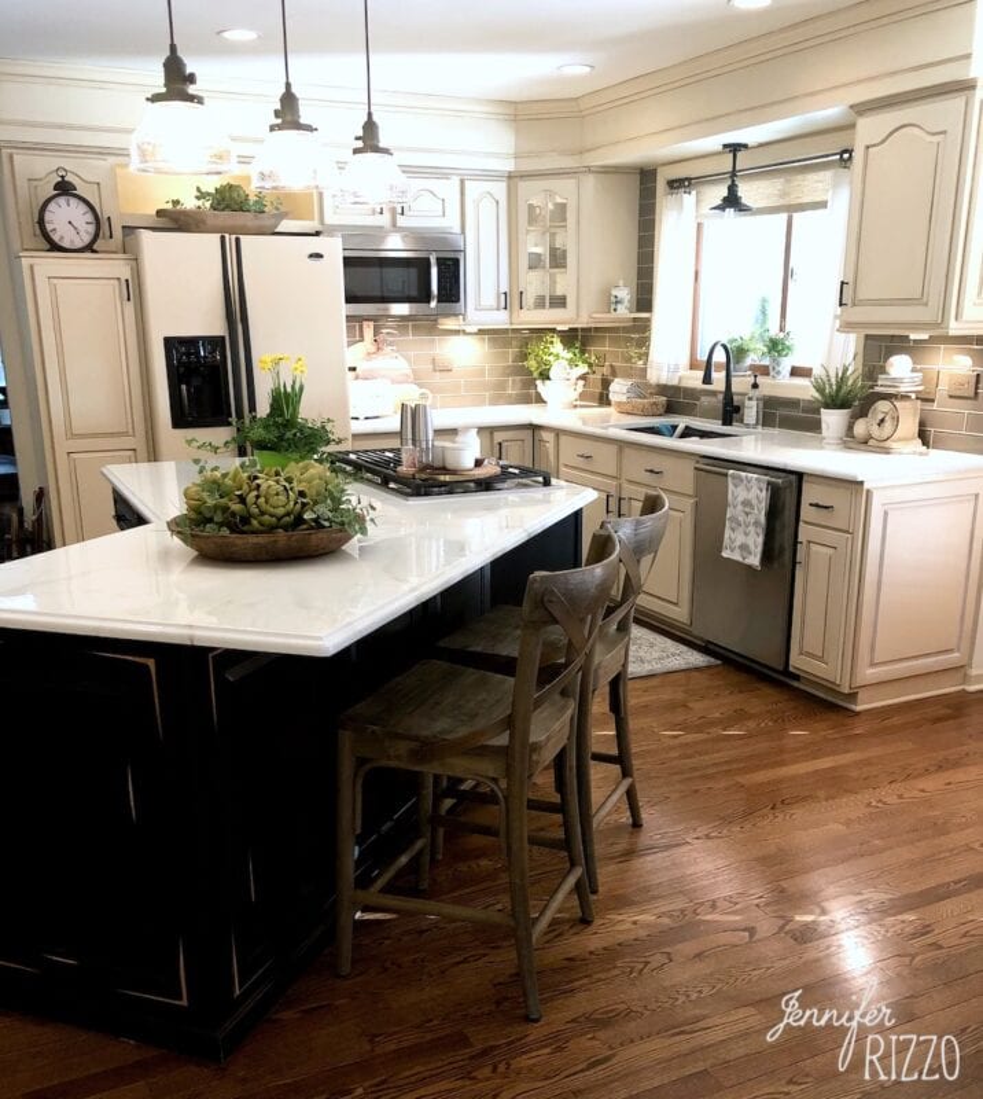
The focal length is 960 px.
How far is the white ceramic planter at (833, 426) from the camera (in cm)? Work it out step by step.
Endpoints: (835, 408), (835, 444)
True size ≈ 14.9 cm
Apparent size = 444 − 408 = 36 px
Depth = focal length × true size ÷ apparent size = 960 × 14.9 ÷ 36 = 397.3 cm
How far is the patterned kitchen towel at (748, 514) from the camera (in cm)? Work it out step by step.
Endpoints: (750, 472), (741, 564)
True size ≈ 36.2 cm
Apparent size = √((750 − 741)² + (564 − 472)²) = 92 px
Depth = focal length × true size ÷ apparent size = 960 × 36.2 ÷ 92 = 377.7 cm
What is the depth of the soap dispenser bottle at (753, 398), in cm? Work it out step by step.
Endpoints: (754, 374), (751, 428)
True size ≈ 26.3 cm
Apparent size = √((754 − 751)² + (428 − 374)²) = 54 px
Depth = focal length × true size ÷ apparent size = 960 × 26.3 ÷ 54 = 467.6 cm
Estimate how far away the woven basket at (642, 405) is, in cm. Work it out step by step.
Endpoints: (611, 405), (667, 405)
True size ≈ 30.4 cm
Apparent size = 667 − 611 = 56 px
Depth = focal length × true size ÷ apparent size = 960 × 30.4 ÷ 56 = 521.1 cm
